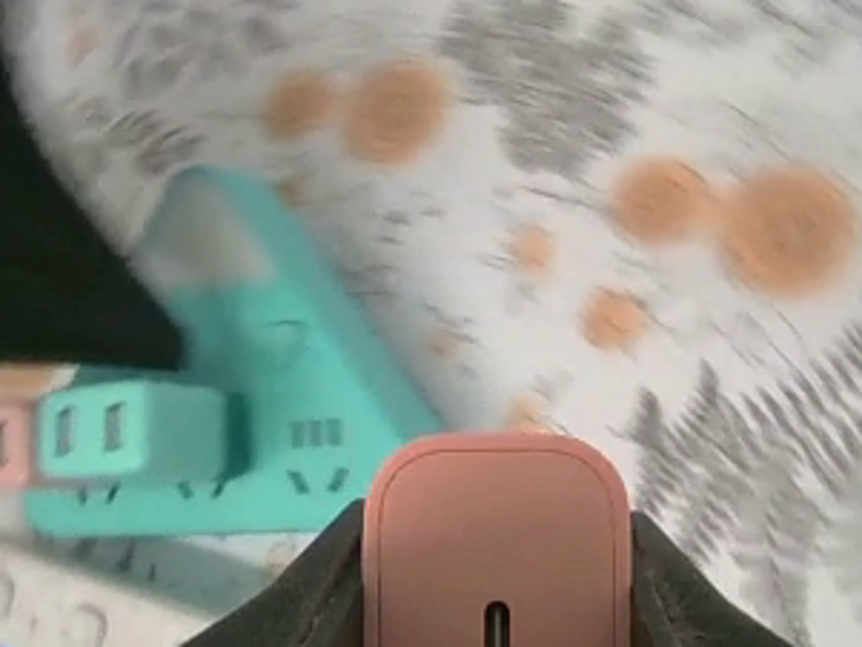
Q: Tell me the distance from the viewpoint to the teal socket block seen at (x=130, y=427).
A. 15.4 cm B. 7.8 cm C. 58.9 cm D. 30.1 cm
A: D
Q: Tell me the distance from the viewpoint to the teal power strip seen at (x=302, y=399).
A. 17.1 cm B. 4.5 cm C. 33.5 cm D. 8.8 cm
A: C
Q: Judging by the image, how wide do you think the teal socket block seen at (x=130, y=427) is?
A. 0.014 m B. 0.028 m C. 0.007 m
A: B
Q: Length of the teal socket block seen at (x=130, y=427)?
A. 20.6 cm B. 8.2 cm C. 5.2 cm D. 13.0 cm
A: C
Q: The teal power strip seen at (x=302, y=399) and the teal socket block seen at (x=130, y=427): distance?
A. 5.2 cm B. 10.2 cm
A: A
